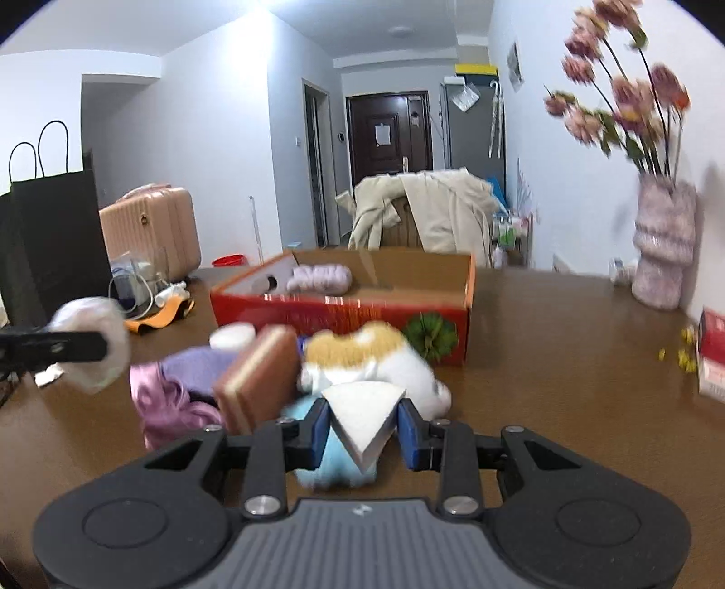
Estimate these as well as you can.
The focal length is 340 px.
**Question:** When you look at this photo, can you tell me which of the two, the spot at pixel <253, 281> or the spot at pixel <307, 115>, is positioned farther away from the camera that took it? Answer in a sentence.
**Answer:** Of the pair the spot at pixel <253, 281> and the spot at pixel <307, 115>, the one farther out is the spot at pixel <307, 115>.

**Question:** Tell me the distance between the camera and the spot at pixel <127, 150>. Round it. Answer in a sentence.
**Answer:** The spot at pixel <127, 150> lies at roughly 9 ft from the camera.

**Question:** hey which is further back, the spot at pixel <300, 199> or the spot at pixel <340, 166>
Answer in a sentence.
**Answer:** Between the spot at pixel <340, 166> and the spot at pixel <300, 199>, the one that lies farther from the camera is the spot at pixel <340, 166>.

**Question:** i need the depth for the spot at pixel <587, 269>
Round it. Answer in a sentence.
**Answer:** The z-distance from the camera to the spot at pixel <587, 269> is 3 ft.

